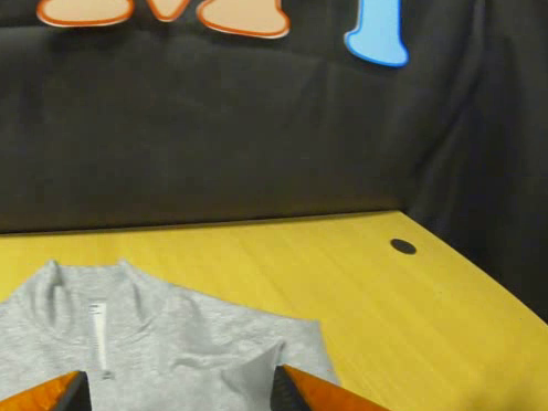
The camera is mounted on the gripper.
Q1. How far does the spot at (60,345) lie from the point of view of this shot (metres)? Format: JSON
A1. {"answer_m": 0.251}

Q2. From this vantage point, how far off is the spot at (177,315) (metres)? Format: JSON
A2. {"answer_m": 0.318}

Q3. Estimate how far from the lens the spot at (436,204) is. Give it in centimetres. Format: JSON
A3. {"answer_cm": 80.0}

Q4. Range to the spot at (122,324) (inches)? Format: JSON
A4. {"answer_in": 11.5}

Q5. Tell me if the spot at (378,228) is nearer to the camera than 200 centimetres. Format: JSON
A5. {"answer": true}

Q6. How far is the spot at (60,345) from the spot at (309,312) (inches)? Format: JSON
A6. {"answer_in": 10.9}

